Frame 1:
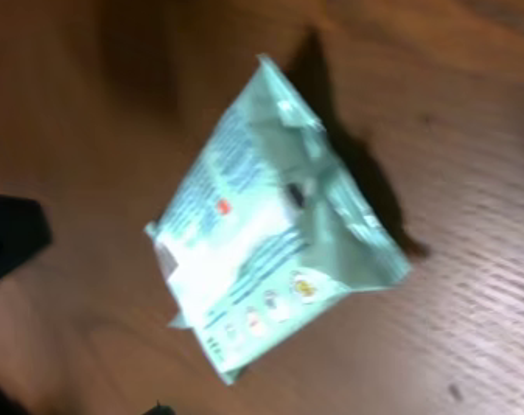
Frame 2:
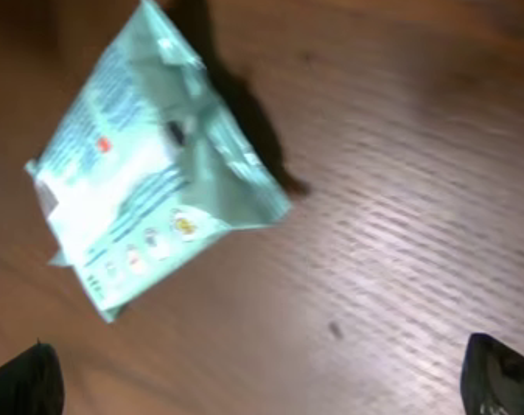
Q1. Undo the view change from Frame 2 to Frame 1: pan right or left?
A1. Right.

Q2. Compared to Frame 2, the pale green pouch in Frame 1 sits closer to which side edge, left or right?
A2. Right.

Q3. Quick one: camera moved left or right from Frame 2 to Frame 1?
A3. Left.

